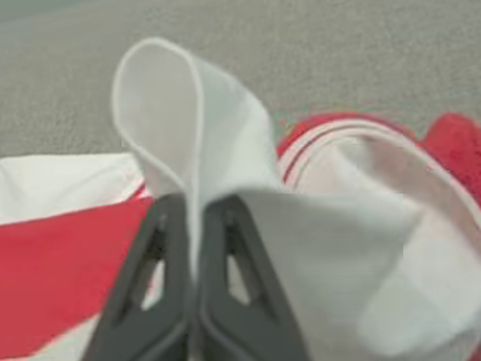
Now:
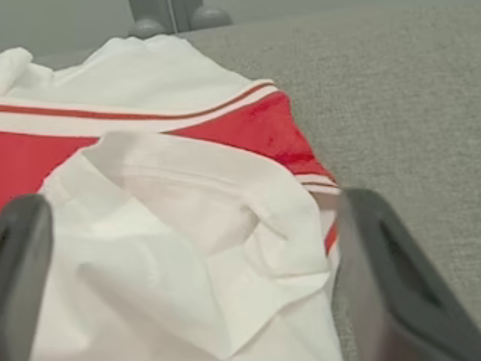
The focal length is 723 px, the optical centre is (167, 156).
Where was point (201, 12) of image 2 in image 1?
out of view
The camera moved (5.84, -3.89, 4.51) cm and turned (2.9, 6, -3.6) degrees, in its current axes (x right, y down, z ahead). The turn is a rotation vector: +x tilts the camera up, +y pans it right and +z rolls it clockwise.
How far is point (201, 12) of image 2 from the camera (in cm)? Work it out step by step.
Match in image 1: out of view, so can't triangulate
Estimated depth ~ 73.5 cm
